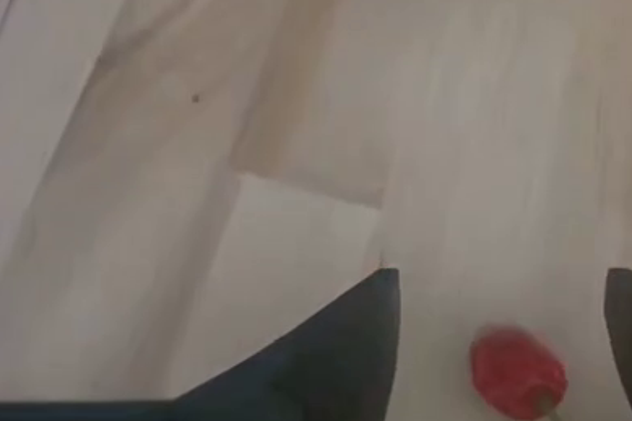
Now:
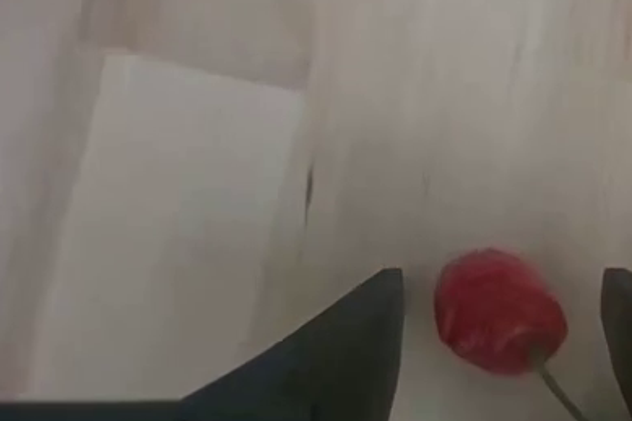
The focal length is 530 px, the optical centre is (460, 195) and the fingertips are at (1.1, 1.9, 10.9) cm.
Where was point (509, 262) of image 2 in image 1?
[523, 335]
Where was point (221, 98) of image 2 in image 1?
[321, 212]
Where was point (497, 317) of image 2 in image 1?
[516, 374]
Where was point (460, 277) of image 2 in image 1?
[487, 344]
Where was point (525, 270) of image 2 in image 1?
[535, 341]
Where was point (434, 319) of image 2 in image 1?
[469, 373]
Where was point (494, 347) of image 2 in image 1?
[514, 396]
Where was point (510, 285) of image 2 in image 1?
[525, 351]
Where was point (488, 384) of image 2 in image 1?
out of view
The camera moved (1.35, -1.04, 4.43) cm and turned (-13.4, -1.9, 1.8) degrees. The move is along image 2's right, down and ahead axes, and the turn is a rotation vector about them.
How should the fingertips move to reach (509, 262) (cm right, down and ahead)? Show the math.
Match in image 1: (523, 335)
Lens distortion: small
Corrected for the turn = (523, 335) rotated by (13.4, 1.9, -1.8) degrees = (541, 206)
Parallax in y = 206 − 262 = -56 px
Pixels from centre = 206 − 195 = 11 px
Depth = (focal length × move down − pixels from centre × move ahead) / parallax = (530 × (-1.04) − 11 × 4.43) / (-56) = (-551.2 − 48.73) / (-56) = -599.93 / (-56) = 10.7 cm
Right of the camera = (x − centre x) × depth / focal length = (509 − 460) × 10.7 / 530 = 1.0 cm
Down from the camera = (y − centre y) × depth / focal length = (262 − 195) × 10.7 / 530 = 1.4 cm
Offset = (right, down, depth) − fingertips = (1.0, 1.4, 10.7) − (1.1, 1.9, 10.9) = (-0.1, -0.5, -0.2) cm
Between the fingers? yes
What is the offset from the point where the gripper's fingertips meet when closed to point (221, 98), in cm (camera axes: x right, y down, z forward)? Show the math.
Match in image 1: (321, 212)
Lens distortion: small
Corrected for the turn = (321, 212) rotated by (13.4, 1.9, -1.8) degrees = (336, 91)
Parallax in x = 336 − 221 = 115 px
Pixels from centre = 336 − 460 = -124 px
Depth = (focal length × move right − pixels from centre × move ahead) / parallax = (530 × 1.35 − (-124) × 4.43) / 115 = (715.5 − (-549.32)) / 115 = 1264.82 / 115 = 11.0 cm
Right of the camera = (x − centre x) × depth / focal length = (221 − 460) × 11.0 / 530 = -5.0 cm
Down from the camera = (y − centre y) × depth / focal length = (98 − 195) × 11.0 / 530 = -2.0 cm
Offset = (right, down, depth) − fingertips = (-5.0, -2.0, 11.0) − (1.1, 1.9, 10.9) = (-6.1, -3.9, 0.1) cm
Between the fingers? no
